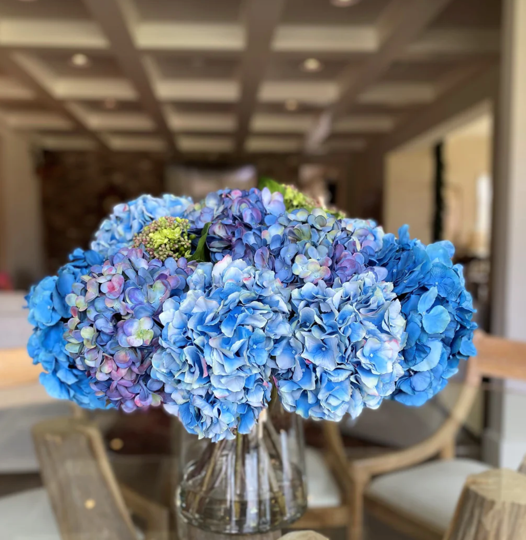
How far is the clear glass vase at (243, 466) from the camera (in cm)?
69.0
